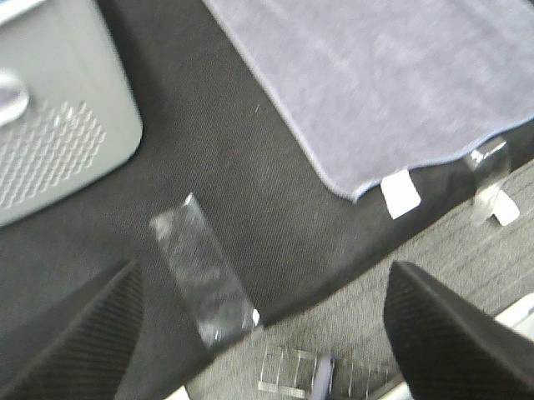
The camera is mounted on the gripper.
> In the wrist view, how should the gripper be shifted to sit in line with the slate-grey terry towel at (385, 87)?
130 millimetres to the right and 12 millimetres up
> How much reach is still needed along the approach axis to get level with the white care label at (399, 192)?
About 246 millimetres
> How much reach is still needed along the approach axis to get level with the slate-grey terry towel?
About 338 millimetres
